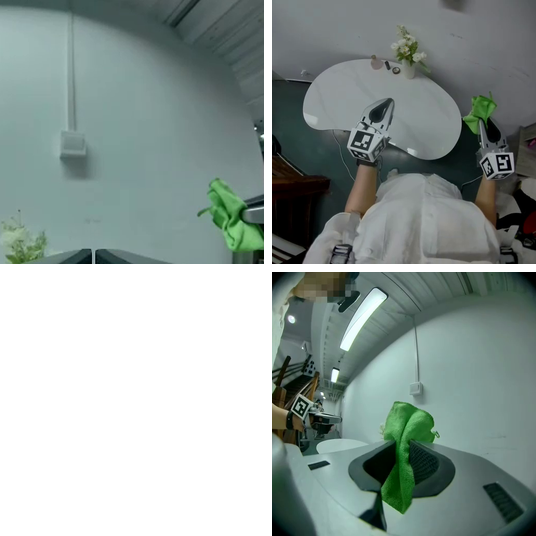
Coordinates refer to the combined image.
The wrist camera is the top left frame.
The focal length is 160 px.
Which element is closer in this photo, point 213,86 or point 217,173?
point 217,173

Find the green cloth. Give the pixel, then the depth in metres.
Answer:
(233, 213), 0.258 metres

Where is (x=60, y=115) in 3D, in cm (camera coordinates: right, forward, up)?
(-25.6, 57.5, 7.0)

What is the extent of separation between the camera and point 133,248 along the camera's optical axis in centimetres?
51.7

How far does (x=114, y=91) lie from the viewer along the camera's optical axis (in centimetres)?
76.4

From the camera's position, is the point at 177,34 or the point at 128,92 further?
the point at 177,34

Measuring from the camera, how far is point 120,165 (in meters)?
0.625

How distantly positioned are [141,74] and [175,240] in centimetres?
85.0

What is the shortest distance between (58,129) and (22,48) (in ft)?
1.408

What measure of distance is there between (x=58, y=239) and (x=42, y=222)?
7.5 cm

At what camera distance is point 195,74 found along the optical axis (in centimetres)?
131.3

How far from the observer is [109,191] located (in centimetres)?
55.9

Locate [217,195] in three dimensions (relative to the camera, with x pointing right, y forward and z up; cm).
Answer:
(16.4, 28.9, -11.0)

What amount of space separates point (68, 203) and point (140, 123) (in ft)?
1.538

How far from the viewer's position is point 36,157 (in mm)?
466

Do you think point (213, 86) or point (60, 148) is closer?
point (60, 148)

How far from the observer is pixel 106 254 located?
0.082 m

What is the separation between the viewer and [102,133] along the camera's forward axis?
0.639 meters
